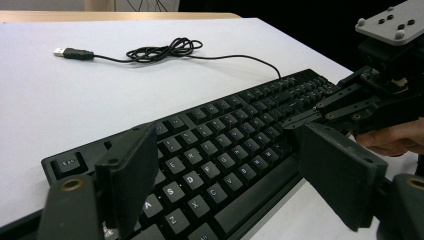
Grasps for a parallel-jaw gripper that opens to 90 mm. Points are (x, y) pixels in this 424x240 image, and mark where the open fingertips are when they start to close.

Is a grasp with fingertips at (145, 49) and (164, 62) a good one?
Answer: Yes

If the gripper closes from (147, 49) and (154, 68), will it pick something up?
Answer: Yes

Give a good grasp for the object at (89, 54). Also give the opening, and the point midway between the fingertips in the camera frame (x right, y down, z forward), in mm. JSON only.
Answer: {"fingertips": [[132, 47], [142, 72]], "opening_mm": 70, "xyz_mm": [-109, -89, 315]}

